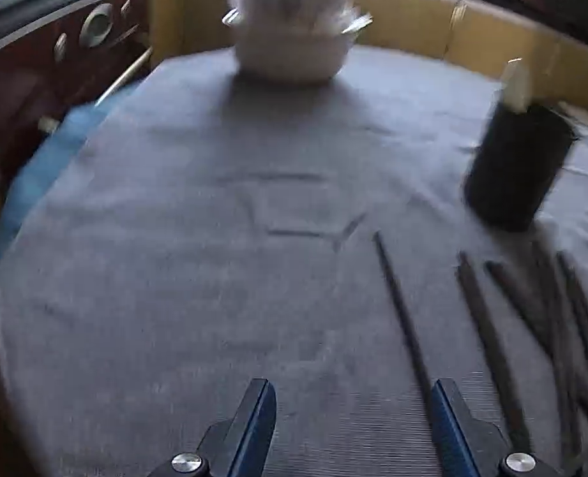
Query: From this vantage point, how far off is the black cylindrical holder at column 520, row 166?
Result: 26.1 cm
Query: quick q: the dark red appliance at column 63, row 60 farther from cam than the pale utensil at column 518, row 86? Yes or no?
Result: yes
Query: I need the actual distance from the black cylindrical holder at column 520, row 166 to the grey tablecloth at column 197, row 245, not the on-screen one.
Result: 24.1 cm
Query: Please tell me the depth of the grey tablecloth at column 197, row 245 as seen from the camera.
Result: 25.2 cm
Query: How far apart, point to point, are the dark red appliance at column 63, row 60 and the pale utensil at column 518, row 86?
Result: 48.4 cm
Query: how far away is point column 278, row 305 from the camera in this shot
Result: 22.1 cm
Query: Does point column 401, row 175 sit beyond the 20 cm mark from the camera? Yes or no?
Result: yes
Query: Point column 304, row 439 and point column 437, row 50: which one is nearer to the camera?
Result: point column 304, row 439
